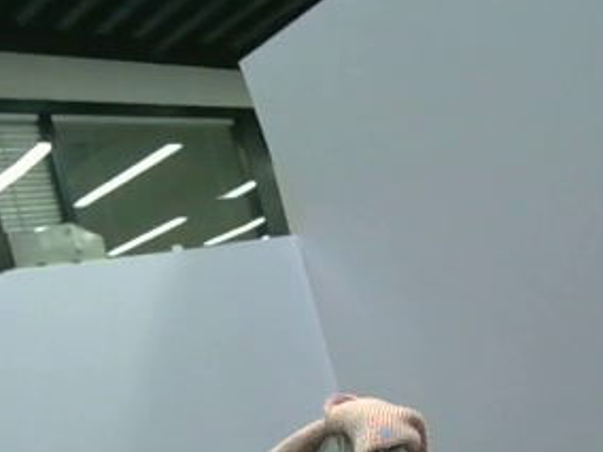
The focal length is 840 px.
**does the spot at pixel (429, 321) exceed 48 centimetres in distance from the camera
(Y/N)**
Y.

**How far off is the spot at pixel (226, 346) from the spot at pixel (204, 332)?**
3.6 centimetres.

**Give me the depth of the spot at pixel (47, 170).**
486.0 centimetres.

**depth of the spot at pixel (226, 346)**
115.5 centimetres.

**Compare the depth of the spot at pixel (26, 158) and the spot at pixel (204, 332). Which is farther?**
The spot at pixel (26, 158).

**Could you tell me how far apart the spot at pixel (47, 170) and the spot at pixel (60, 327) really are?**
400.3 centimetres.

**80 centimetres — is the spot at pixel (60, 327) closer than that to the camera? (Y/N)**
N.

